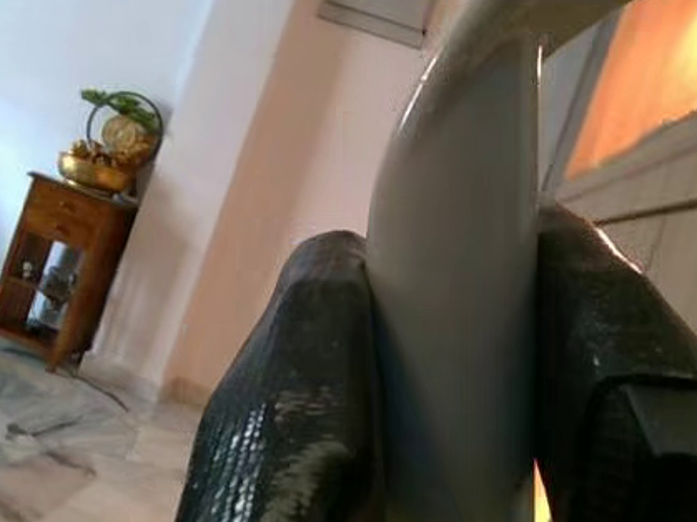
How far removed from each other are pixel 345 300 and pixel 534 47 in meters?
0.034

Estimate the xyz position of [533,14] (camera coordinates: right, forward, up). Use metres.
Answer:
(0.019, 0.069, 0.026)

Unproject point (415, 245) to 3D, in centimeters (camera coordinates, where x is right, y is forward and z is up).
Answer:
(0.7, 7.5, 0.2)

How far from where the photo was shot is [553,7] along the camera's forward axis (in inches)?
2.72

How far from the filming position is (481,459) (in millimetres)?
77

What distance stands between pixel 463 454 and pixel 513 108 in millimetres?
39

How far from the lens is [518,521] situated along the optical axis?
0.078 m

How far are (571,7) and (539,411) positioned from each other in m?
0.044

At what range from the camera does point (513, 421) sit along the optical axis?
0.076 meters

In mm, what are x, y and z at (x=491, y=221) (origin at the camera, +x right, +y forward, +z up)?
(16, 73, 4)

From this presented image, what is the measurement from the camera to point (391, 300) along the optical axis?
0.077 meters

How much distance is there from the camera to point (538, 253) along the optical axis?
0.248 feet

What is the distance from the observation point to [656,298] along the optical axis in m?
0.068

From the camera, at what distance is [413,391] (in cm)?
7.7

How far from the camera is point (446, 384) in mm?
76
